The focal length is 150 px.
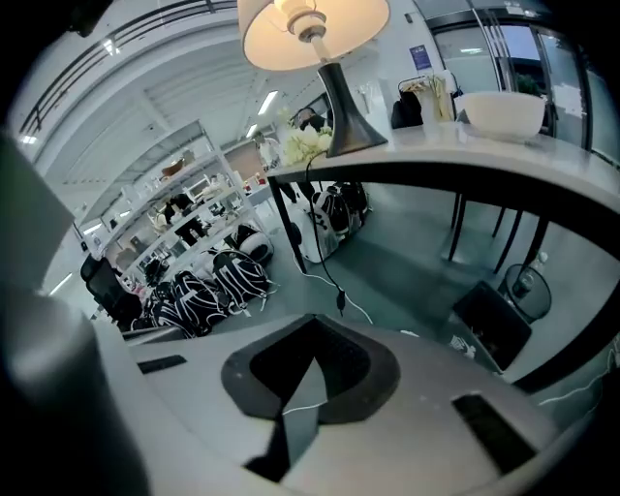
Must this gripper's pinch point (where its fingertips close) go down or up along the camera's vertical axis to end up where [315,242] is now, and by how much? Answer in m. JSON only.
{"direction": "up", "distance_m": 0.066}

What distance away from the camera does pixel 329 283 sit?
94.4 cm

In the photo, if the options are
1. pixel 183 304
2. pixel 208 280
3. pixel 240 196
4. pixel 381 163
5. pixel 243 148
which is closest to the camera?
pixel 381 163

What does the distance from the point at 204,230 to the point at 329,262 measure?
171.0 cm

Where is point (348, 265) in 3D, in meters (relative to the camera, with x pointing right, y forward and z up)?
(0.237, 1.001, -0.149)

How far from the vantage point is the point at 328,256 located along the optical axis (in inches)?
45.31

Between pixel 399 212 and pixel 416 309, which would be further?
pixel 399 212

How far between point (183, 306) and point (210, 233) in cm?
104.9

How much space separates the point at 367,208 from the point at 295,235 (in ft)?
2.478

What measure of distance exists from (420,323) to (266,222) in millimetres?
2344

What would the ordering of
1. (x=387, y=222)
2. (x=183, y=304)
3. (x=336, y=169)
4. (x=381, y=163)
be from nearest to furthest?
(x=381, y=163) < (x=336, y=169) < (x=183, y=304) < (x=387, y=222)

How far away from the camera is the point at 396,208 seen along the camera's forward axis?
4.307 ft

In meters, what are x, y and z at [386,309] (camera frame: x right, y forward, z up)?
(0.364, 0.667, -0.330)

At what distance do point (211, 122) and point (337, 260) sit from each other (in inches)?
178.56

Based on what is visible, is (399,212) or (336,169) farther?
(399,212)

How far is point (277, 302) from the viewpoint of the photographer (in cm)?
97.4

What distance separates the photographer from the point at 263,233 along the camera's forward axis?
1.252 m

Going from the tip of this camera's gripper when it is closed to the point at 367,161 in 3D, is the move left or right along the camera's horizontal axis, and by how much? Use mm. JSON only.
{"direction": "right", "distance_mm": 66}

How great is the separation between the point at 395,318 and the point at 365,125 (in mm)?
761

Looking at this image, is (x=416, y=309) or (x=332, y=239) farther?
(x=332, y=239)

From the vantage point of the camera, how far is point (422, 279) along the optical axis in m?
0.698

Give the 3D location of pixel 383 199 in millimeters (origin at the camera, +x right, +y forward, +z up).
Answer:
(785, 1546, 520)

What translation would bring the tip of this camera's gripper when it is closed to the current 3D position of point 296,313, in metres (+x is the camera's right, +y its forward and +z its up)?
(-0.099, 0.741, -0.369)

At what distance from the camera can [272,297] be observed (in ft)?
3.358

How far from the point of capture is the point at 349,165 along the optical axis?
0.169m

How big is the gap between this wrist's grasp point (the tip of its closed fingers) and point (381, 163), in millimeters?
161

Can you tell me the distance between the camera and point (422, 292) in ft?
2.123
